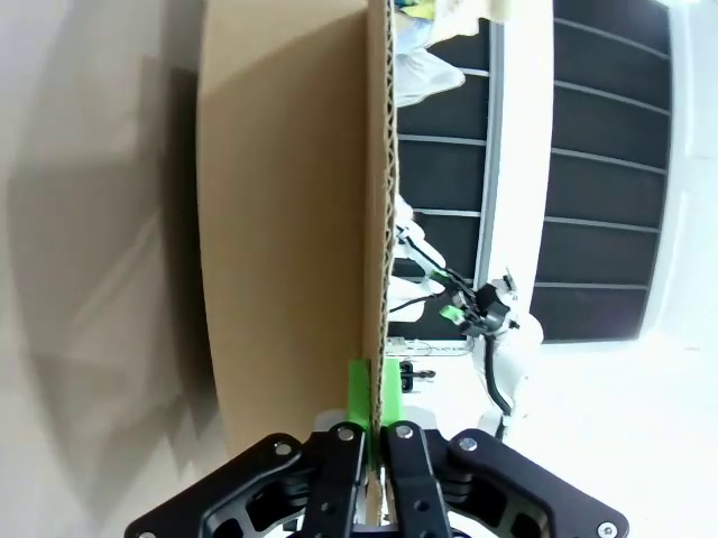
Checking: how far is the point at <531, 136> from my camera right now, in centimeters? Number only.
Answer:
443.2
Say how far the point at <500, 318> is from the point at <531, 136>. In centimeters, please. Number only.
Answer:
443.9
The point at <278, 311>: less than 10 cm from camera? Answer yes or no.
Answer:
no
